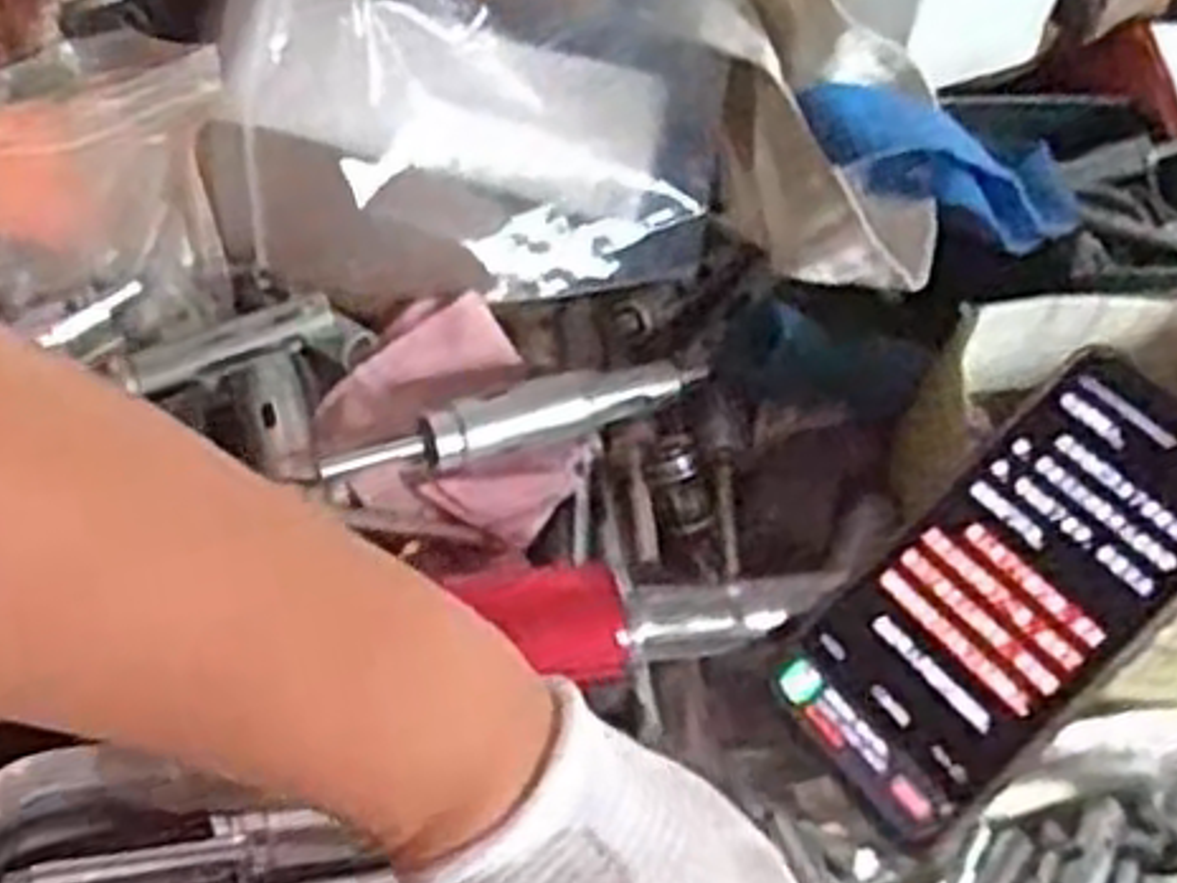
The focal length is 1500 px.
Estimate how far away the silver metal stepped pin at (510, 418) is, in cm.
54.2
